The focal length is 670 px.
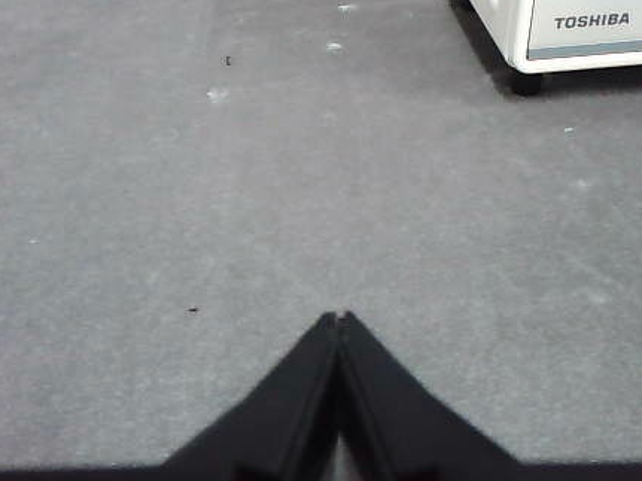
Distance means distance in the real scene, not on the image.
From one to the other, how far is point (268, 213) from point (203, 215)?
32 millimetres

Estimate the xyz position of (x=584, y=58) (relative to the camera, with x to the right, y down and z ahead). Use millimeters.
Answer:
(147, -101, 369)

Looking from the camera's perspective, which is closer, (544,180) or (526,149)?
(544,180)

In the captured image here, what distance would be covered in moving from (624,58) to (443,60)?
11.7cm

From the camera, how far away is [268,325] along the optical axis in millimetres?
273

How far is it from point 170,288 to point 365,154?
13.2 centimetres

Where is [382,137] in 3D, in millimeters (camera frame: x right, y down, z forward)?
(34, -58, 375)

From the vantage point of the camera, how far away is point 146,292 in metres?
0.292

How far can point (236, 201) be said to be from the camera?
33.8 cm

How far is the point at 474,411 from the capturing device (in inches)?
9.34

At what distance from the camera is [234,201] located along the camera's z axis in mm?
338

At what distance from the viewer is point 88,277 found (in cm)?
30.1

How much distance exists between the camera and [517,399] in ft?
0.787

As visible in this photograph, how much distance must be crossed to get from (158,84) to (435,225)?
22.6 centimetres

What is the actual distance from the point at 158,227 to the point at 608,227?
20.9 centimetres

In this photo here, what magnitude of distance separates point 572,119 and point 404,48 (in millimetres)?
137

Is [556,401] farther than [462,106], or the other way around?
[462,106]

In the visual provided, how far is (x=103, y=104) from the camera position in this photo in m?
0.424

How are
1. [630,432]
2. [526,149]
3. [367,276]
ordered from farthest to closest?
1. [526,149]
2. [367,276]
3. [630,432]

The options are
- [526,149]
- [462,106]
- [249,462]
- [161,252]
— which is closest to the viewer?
[249,462]

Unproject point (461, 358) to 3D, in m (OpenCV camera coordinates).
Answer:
(0.052, 0.044, 0.255)

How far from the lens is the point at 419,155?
1.181ft

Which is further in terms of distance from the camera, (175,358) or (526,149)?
(526,149)
